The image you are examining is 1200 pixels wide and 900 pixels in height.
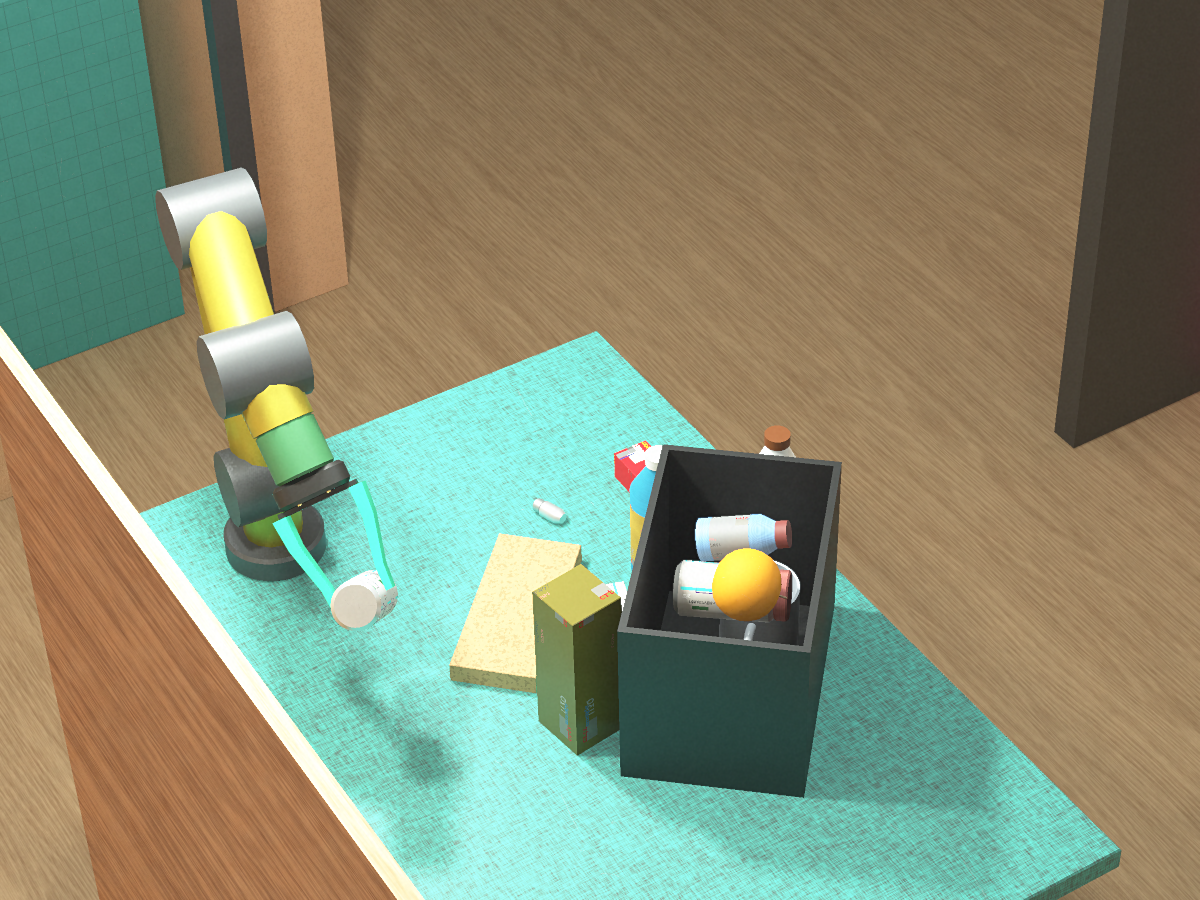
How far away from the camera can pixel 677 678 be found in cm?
286.1

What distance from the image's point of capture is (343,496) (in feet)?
10.93

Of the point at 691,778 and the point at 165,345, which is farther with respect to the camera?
the point at 165,345

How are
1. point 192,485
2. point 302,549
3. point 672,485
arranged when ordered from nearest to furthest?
point 302,549 < point 672,485 < point 192,485

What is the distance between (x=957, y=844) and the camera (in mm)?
2893

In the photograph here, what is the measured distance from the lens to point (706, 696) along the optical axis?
287.1 centimetres

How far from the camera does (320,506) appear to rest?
3317mm

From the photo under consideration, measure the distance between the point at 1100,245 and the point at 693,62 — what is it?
4.731 ft

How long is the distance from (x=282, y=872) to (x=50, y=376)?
7.613ft

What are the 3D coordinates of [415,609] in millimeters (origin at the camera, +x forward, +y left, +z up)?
(3178, 214, -185)

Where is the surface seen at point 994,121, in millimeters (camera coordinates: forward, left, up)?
(5438, -782, 651)

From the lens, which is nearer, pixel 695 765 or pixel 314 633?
pixel 695 765

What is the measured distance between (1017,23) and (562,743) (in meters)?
3.09

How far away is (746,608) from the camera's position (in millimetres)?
2890

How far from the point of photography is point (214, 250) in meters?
2.97

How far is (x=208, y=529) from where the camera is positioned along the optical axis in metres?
3.29

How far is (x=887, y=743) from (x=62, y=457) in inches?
37.15
